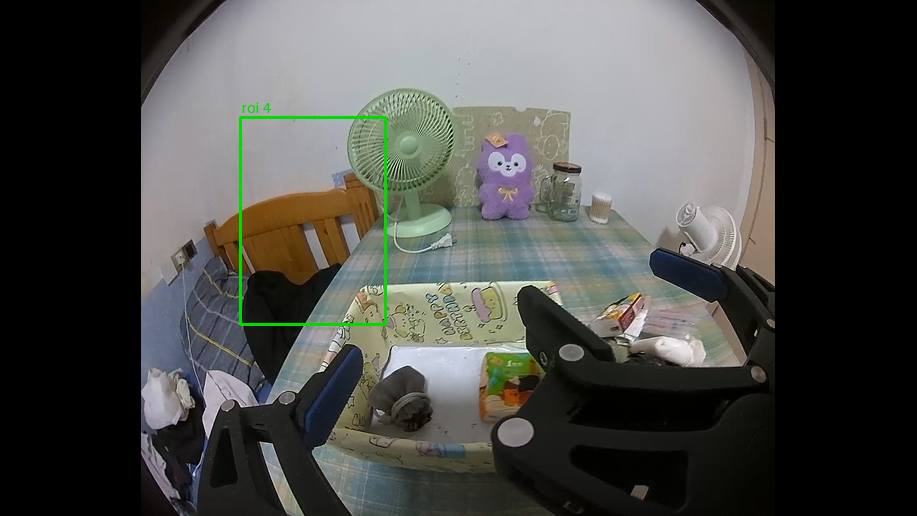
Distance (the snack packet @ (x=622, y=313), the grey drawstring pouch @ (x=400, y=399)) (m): 0.26
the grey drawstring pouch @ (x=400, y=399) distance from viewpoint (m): 0.19
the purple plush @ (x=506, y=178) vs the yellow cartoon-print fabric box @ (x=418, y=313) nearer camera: yellow cartoon-print fabric box
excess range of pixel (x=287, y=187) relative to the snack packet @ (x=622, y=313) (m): 0.38
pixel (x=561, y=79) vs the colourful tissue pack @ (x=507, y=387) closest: colourful tissue pack @ (x=507, y=387)
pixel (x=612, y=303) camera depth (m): 0.33
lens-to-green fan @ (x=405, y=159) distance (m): 0.40
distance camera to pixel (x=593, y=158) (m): 0.57
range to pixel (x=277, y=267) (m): 0.79
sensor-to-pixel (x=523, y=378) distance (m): 0.21
